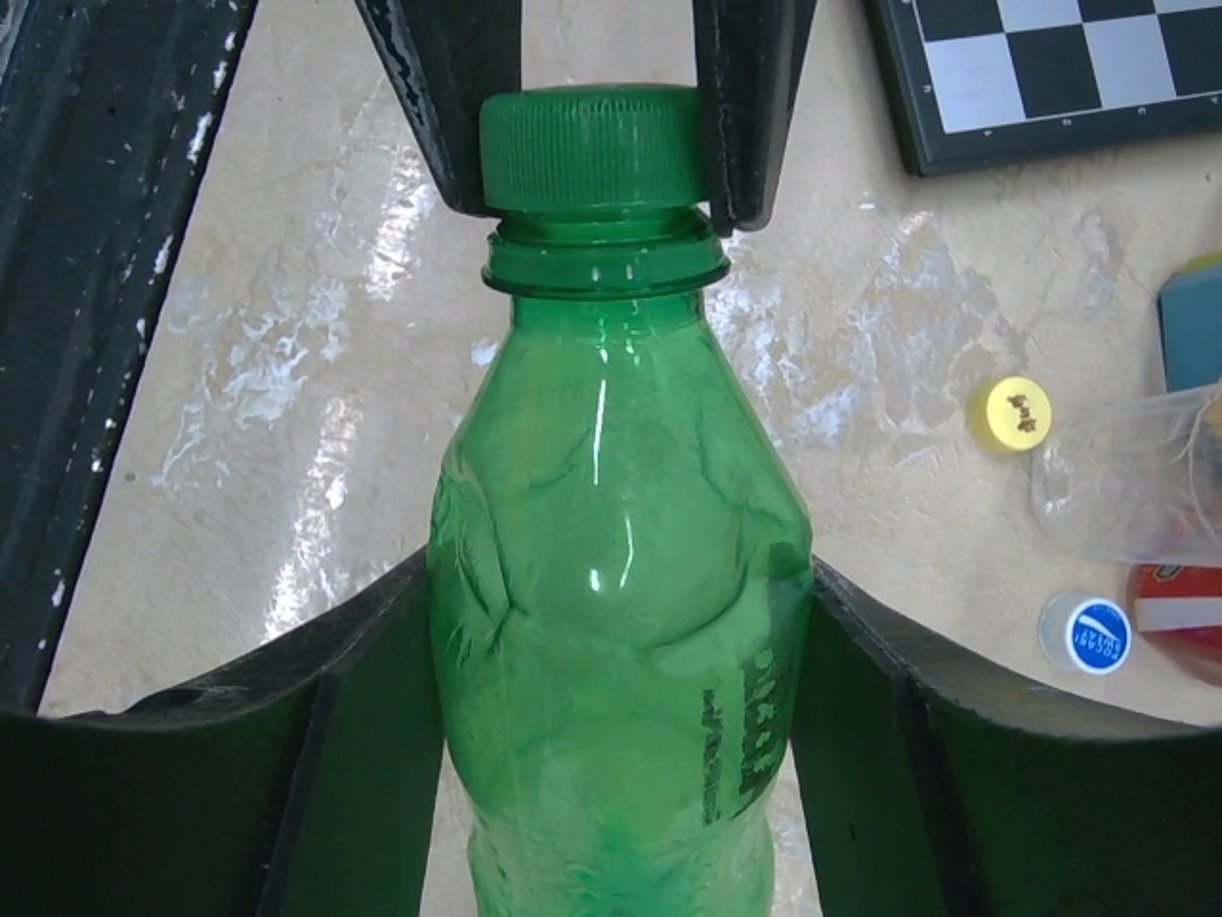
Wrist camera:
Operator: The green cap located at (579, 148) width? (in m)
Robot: 0.013 m.
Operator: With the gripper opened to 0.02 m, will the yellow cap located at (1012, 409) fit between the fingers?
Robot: Nope.
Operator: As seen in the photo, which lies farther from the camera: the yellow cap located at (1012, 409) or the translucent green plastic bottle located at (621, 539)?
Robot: The yellow cap.
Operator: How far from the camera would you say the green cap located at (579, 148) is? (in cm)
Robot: 8.2 cm.
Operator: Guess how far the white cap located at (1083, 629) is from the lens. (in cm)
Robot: 28.5 cm.
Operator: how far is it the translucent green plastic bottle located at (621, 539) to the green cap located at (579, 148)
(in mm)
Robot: 46 mm.
